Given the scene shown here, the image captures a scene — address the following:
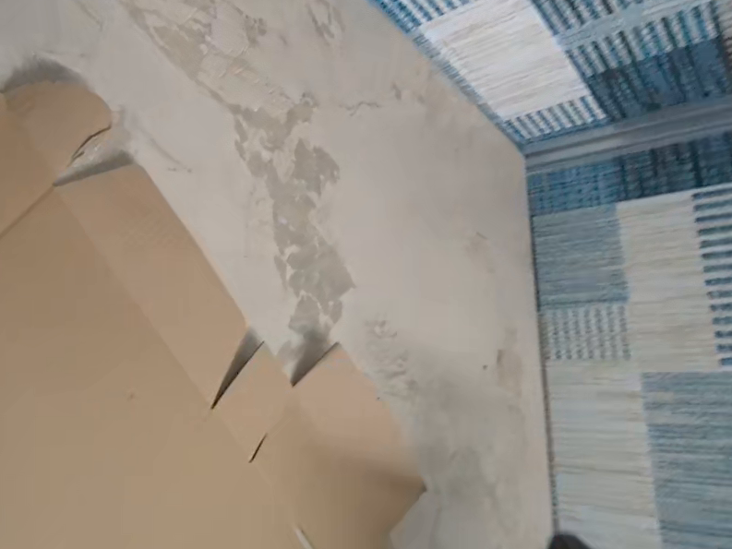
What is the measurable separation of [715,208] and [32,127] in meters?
0.833

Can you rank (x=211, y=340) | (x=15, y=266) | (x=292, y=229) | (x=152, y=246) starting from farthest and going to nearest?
(x=292, y=229), (x=211, y=340), (x=152, y=246), (x=15, y=266)

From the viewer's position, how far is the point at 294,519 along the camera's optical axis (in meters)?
0.402

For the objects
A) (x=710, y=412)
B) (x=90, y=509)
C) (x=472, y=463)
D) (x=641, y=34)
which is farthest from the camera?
(x=710, y=412)

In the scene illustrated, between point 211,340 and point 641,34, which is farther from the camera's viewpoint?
point 641,34

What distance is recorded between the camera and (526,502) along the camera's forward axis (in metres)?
0.726

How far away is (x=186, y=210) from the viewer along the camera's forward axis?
35.2 centimetres

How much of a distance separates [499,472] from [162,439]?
438mm

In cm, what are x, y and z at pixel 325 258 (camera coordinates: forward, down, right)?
(46.8, -1.2, -3.4)

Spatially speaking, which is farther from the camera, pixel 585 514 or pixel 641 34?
pixel 585 514

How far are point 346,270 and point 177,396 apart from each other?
0.628 ft

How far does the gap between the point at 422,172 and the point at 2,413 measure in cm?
46.1

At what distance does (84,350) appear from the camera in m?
0.286

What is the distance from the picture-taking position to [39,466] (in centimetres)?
26.1

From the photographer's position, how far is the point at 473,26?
696 mm

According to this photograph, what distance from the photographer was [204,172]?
1.211 feet

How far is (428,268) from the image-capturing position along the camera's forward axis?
24.07 inches

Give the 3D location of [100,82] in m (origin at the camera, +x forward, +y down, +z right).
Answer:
(0.310, -0.098, -0.145)

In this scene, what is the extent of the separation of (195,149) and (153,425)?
6.07 inches

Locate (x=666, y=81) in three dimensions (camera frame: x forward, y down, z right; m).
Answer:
(0.818, -0.222, 0.351)

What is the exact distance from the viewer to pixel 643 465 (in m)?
0.857

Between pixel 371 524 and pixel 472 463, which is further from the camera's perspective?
pixel 472 463

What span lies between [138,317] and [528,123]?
708mm
